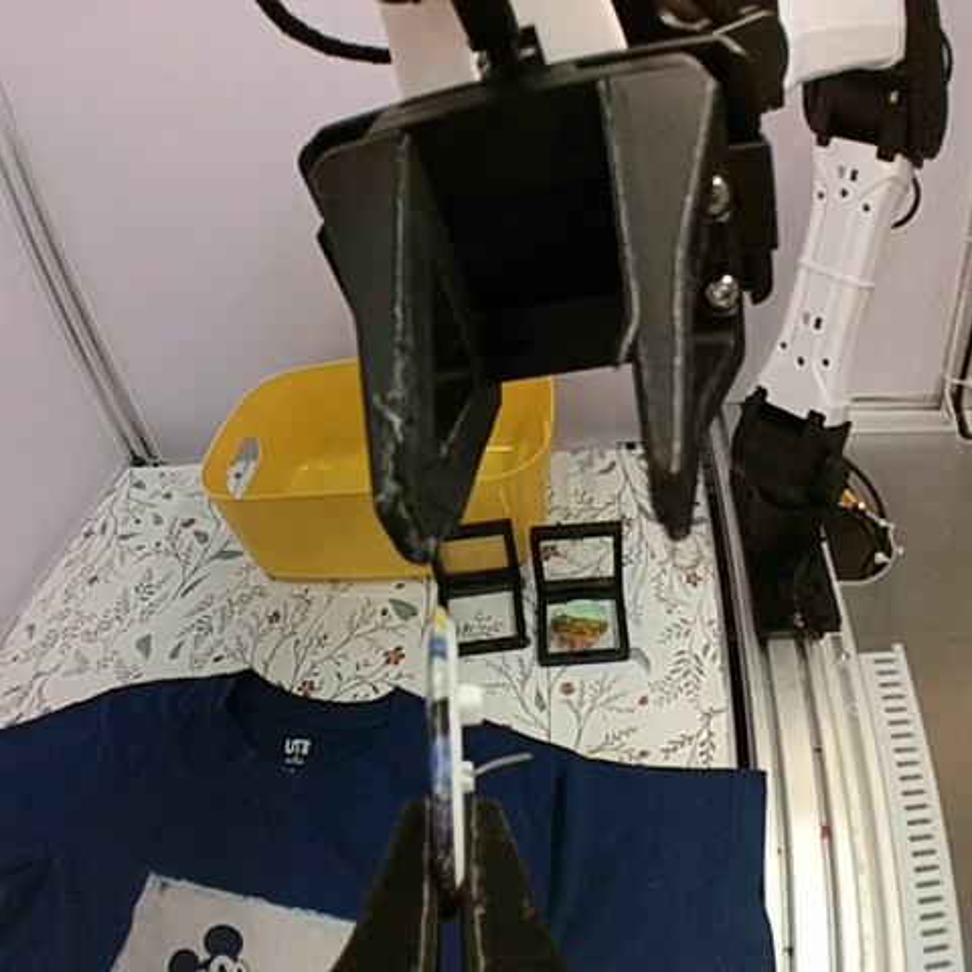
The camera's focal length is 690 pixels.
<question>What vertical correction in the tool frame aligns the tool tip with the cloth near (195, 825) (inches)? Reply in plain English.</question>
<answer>Aligning the fingers with the cloth near (195, 825), as seen in the wrist camera, takes a vertical move of 13.1 inches down.</answer>
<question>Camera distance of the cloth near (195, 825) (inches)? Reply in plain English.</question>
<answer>Relative to the camera, the cloth near (195, 825) sits at a depth of 17.3 inches.</answer>
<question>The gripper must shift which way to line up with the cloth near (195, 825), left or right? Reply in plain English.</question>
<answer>In this image, the cloth near (195, 825) sits on the gripper's left.</answer>
